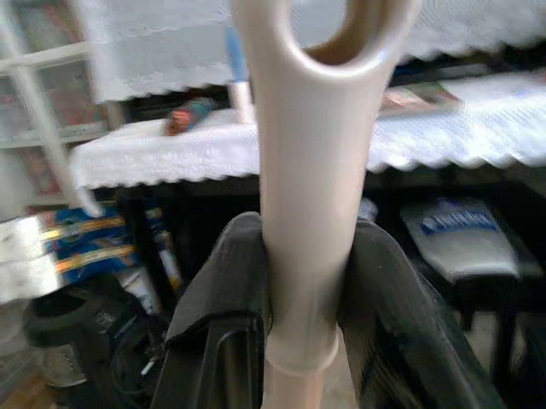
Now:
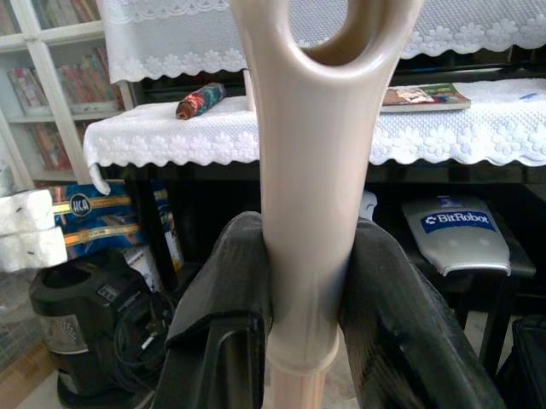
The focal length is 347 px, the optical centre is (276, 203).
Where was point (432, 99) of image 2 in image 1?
[423, 101]
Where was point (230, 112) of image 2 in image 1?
[219, 126]
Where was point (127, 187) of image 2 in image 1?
[120, 207]
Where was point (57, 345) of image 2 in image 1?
[53, 377]
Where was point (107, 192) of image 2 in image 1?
[97, 215]
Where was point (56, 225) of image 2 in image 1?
[47, 252]
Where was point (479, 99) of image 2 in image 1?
[470, 98]
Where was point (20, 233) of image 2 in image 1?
[9, 263]
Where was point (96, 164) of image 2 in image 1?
[85, 186]
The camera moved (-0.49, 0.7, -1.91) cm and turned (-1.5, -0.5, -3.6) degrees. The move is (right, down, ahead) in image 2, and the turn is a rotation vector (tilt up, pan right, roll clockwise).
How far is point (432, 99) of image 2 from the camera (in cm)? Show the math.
Same point in image 1: (423, 101)
Lens distortion: small
Without the rotation = (423, 101) rotated by (1.5, 0.5, 3.6) degrees = (434, 100)
Disparity in x = 434 - 432 = 2 px, too small to triangulate
Estimated depth: about 64.7 cm
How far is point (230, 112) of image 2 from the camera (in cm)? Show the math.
Same point in image 1: (219, 126)
Lens distortion: small
Without the rotation = (219, 126) rotated by (1.5, 0.5, 3.6) degrees = (227, 113)
Disparity in x = 227 - 230 = -3 px, too small to triangulate
Estimated depth: about 81.5 cm
